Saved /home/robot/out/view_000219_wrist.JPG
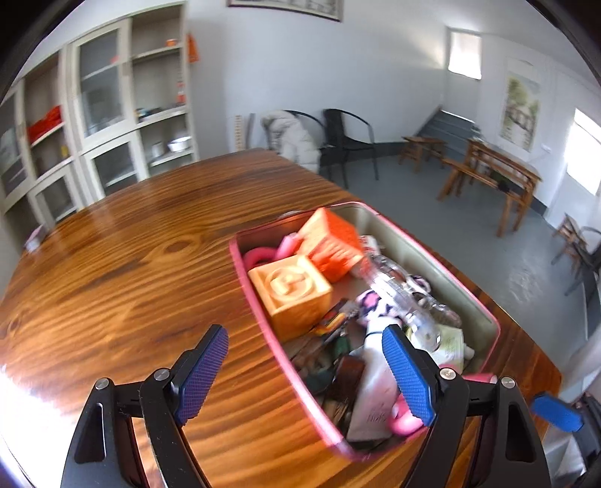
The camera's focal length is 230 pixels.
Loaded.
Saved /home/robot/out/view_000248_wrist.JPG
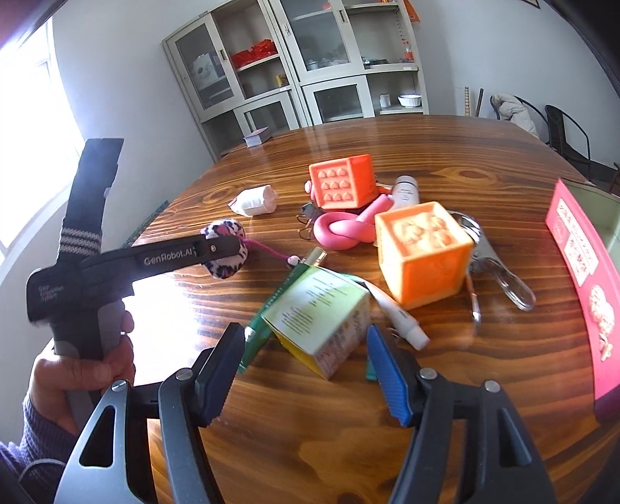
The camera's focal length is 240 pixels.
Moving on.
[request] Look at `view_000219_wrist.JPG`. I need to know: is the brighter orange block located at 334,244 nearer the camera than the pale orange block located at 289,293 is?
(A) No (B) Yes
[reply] A
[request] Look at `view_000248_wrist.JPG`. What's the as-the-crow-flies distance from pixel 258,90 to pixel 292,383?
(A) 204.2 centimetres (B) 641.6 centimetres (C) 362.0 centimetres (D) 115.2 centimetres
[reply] A
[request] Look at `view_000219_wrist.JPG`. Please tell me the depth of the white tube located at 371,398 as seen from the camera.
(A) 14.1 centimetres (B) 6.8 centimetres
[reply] A
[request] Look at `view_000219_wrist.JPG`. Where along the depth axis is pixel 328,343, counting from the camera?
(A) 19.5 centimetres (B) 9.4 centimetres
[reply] A
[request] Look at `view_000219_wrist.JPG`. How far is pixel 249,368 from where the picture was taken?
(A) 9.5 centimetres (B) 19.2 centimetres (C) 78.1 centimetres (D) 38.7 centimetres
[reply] B
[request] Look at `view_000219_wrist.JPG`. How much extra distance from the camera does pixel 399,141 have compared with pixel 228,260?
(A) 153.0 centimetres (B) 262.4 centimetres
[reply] B
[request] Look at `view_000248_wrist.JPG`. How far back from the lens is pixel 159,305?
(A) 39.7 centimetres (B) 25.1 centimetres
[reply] B
